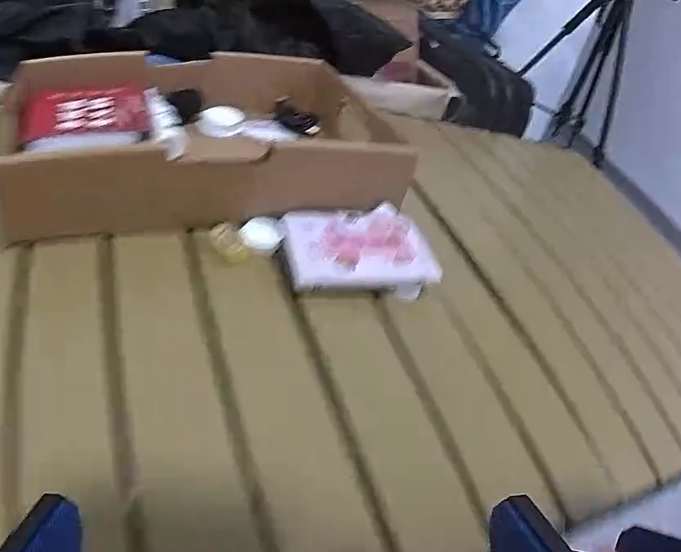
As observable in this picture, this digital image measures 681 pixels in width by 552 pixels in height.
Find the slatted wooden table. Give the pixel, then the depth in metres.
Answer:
(141, 359), 0.250 metres

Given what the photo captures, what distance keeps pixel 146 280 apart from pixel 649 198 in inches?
96.78

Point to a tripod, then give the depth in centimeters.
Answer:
(599, 57), 107.0 centimeters

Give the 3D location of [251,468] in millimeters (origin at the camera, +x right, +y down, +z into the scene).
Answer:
(-41, 90, 223)

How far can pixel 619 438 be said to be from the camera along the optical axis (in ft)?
1.027

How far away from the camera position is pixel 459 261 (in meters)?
0.408

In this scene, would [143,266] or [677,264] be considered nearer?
[143,266]

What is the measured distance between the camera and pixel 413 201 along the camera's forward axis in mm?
463

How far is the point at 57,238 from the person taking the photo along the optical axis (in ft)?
0.966

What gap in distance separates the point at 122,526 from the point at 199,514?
35 millimetres

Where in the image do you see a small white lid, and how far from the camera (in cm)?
(260, 234), 34.0 cm

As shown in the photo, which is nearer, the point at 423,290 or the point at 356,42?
the point at 423,290

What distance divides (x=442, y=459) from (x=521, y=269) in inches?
8.97

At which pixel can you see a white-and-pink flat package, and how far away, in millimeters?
(358, 249), 341 millimeters

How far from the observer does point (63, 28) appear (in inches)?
19.10

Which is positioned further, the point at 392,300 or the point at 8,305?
the point at 392,300

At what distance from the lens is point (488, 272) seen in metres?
0.411

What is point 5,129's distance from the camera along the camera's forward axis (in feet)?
0.995

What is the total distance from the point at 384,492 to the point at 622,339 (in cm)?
29.7

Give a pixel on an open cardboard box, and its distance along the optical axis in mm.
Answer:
(199,184), 316 mm

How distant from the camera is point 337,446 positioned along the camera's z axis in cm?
24.6

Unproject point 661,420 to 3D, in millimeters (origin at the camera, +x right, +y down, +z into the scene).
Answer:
(269, 105, 343)

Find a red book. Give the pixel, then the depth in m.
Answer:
(84, 118), 0.363 m
